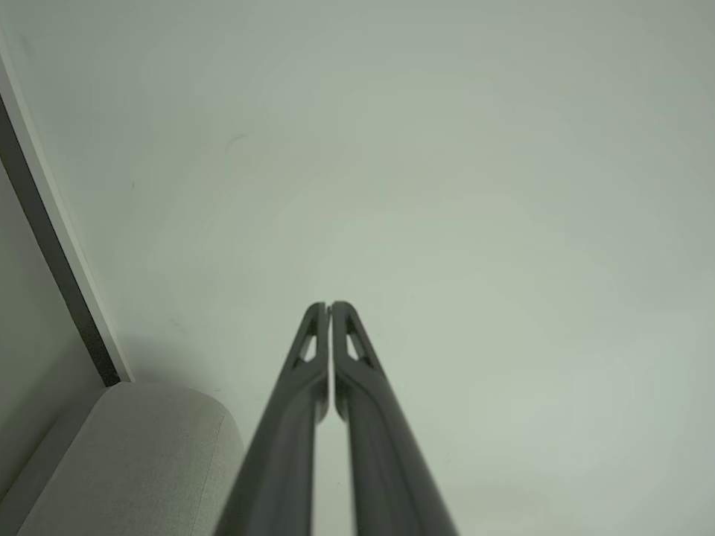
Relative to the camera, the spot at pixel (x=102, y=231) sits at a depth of 590 mm.
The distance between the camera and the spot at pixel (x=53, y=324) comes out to 618 mm.
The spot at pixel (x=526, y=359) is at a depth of 815 mm.
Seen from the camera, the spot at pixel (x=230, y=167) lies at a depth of 556 mm.
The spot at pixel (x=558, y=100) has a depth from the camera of 551 mm.
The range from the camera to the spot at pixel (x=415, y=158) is 577 mm.
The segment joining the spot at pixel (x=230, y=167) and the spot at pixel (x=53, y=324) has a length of 463 mm.
